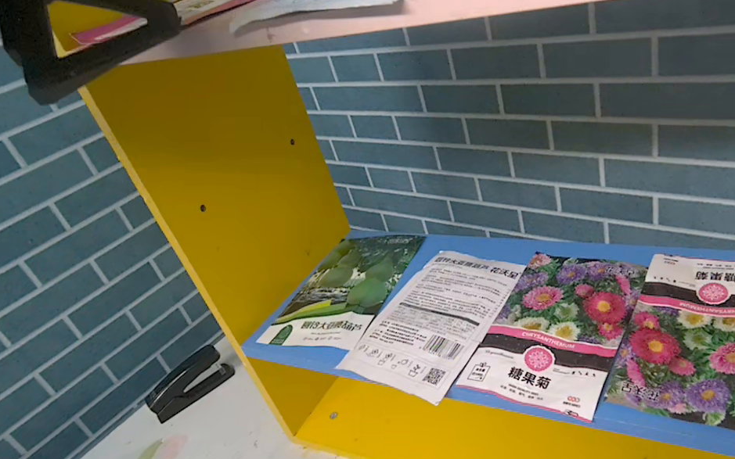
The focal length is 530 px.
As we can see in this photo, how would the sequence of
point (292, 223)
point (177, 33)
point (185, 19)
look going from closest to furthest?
point (177, 33) < point (185, 19) < point (292, 223)

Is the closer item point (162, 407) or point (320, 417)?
point (320, 417)

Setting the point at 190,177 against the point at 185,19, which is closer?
the point at 185,19

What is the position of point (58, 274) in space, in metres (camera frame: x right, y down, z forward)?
(-0.386, 0.059, 0.768)

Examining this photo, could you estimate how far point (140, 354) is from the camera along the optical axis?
0.85 metres

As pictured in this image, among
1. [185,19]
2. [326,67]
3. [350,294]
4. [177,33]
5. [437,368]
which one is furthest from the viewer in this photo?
[326,67]

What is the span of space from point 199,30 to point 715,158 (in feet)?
1.56

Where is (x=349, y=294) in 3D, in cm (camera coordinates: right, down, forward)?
(-1.3, 6.5, 55.6)

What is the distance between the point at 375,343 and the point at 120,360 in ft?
1.67

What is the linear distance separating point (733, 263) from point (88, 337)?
801 mm

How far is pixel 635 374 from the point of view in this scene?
13.93 inches

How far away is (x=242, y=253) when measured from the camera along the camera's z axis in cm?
55.2

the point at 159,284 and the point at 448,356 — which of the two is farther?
the point at 159,284

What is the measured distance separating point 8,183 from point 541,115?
0.64 meters

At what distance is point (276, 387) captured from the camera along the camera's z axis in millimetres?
594

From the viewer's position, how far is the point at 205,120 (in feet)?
1.69

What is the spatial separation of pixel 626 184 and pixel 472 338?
0.949ft

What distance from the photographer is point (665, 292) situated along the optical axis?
0.41 m

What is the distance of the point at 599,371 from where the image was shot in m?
0.37

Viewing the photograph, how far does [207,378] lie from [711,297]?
62.8 centimetres

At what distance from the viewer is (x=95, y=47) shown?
0.30 m

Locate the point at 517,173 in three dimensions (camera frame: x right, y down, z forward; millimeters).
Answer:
(201, -68, 679)

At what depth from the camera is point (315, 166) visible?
2.063 ft
